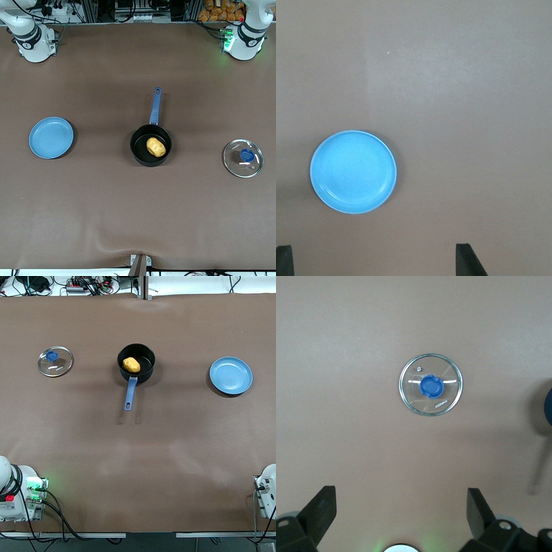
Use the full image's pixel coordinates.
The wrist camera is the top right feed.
What does the light-blue plate near column 352, row 172 measure across (centimetres)? Return JSON.
Answer: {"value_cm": 20.2}
